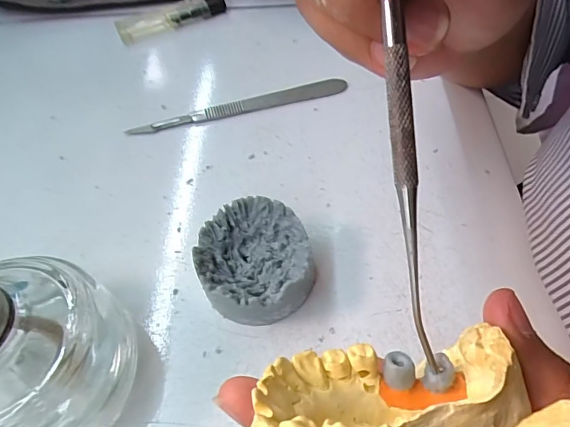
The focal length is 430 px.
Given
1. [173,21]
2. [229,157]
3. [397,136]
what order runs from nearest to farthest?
1. [397,136]
2. [229,157]
3. [173,21]

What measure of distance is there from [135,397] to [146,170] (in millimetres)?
125

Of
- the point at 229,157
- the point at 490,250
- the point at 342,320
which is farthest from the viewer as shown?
the point at 229,157

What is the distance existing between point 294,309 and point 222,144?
0.368ft

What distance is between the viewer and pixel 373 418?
0.097 metres

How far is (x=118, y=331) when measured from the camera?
19.3cm

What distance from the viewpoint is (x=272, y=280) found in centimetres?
19.9

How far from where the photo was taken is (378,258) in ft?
0.696

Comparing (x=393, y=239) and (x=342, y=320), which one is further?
(x=393, y=239)

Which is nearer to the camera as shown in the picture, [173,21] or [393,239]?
[393,239]

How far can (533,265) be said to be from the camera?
21.1 cm

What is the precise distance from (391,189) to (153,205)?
0.426ft

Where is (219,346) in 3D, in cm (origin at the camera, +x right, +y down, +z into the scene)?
(-2.9, 5.9, 19.2)

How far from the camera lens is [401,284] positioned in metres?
0.204

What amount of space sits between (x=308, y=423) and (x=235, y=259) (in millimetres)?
133

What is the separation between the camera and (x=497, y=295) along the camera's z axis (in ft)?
0.364

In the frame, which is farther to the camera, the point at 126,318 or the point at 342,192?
the point at 342,192

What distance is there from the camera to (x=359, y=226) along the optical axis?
22.3 cm

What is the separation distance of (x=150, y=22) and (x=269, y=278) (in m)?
0.236

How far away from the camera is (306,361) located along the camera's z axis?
9.9 centimetres

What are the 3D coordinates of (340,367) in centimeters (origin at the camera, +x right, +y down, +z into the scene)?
(1.3, 3.5, 9.9)

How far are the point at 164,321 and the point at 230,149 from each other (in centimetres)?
10.8

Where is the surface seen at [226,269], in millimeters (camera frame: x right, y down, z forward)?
(-26, 25, 196)
